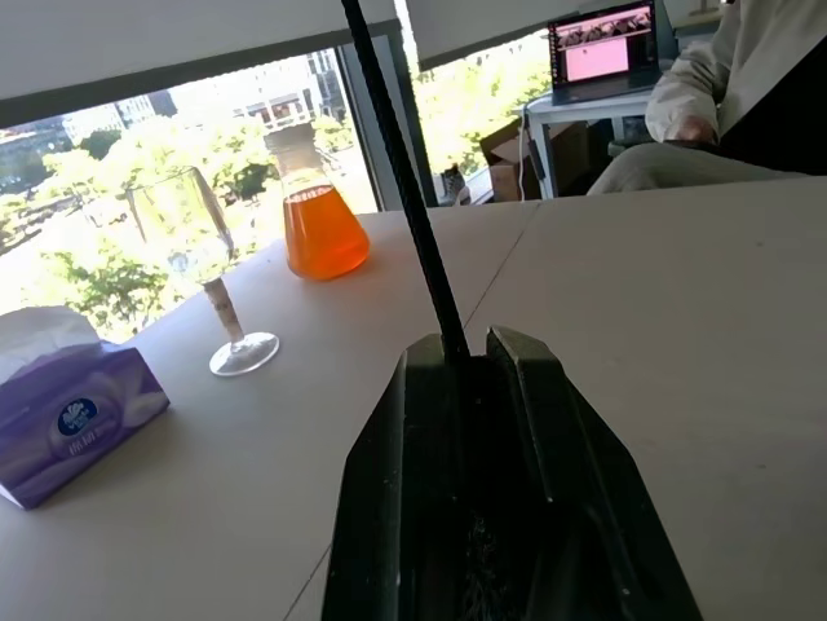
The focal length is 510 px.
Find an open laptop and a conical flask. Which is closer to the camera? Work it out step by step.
Open laptop: at (604, 44), depth ≈ 137.5 cm
Conical flask: at (319, 220), depth ≈ 55.5 cm
Depths: 55.5 < 137.5
Closer to the camera: conical flask
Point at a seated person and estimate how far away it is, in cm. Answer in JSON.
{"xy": [724, 91], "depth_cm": 92.1}
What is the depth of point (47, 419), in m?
0.34
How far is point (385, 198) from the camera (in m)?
1.53
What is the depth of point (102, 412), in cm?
36.5
